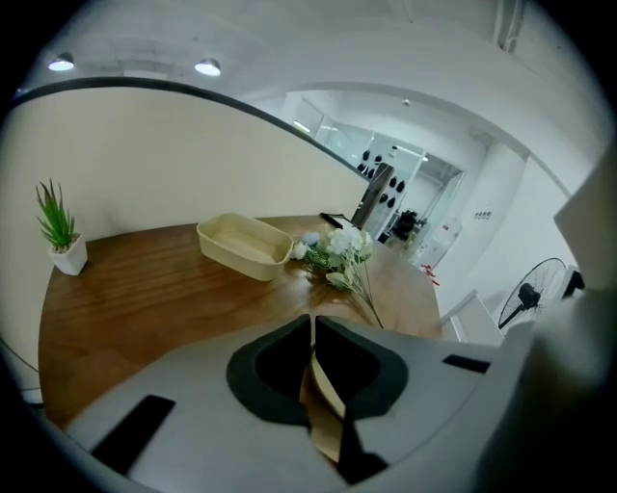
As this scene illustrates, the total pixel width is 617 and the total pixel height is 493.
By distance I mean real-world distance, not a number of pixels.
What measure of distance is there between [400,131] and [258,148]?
3692 millimetres

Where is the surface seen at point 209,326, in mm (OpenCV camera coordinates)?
(-120, 99, 139)

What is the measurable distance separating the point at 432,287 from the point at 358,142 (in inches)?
147.23

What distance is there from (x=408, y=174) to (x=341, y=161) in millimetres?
3003

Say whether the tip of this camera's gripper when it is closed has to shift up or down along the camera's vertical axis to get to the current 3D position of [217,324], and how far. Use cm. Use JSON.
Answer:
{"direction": "down", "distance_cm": 4.5}

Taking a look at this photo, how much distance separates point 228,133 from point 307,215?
41.1 centimetres

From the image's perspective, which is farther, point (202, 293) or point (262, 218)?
point (262, 218)

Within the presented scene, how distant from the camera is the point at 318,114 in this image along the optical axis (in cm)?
289.5

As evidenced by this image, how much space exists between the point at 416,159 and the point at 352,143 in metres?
1.56

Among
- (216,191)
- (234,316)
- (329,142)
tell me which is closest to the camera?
(234,316)

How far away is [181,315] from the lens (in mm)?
132

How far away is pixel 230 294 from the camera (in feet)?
0.62

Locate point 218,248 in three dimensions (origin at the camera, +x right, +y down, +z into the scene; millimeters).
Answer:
(-143, 7, 205)

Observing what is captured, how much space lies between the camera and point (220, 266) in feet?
0.72

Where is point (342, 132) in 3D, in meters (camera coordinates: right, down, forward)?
(0.836, -2.906, 3.176)

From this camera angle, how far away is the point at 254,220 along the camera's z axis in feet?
0.98

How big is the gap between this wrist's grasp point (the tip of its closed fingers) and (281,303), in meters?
0.12

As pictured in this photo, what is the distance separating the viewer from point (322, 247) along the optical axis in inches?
12.55

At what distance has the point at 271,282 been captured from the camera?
0.24 m

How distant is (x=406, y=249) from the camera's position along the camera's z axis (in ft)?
11.93

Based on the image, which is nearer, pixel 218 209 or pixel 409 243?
pixel 218 209

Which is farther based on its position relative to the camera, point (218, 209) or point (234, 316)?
point (218, 209)

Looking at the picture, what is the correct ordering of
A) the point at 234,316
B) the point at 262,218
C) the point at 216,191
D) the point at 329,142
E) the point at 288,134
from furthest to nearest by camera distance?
1. the point at 329,142
2. the point at 262,218
3. the point at 288,134
4. the point at 216,191
5. the point at 234,316

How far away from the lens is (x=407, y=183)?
2.62 meters

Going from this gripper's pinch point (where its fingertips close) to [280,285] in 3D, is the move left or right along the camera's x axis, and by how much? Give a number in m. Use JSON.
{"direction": "left", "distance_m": 0.060}

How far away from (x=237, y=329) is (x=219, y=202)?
0.28 meters

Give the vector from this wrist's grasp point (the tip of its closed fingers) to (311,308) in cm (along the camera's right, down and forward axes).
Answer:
(-0.6, 5.1, 11.5)
